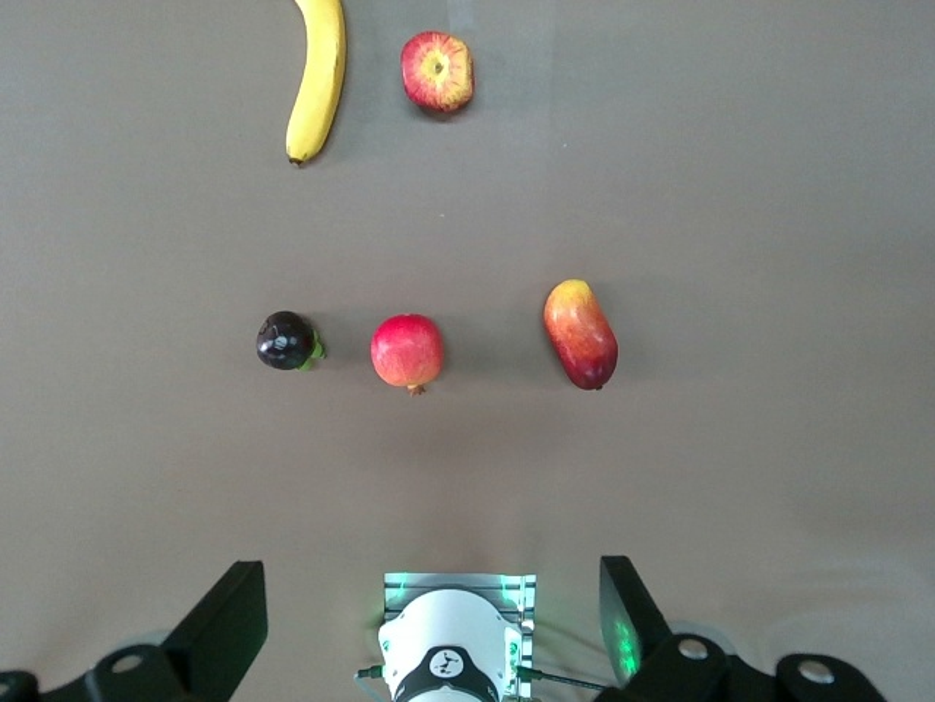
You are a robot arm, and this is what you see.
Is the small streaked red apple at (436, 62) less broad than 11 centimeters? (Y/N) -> Y
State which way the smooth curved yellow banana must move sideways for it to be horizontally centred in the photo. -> right
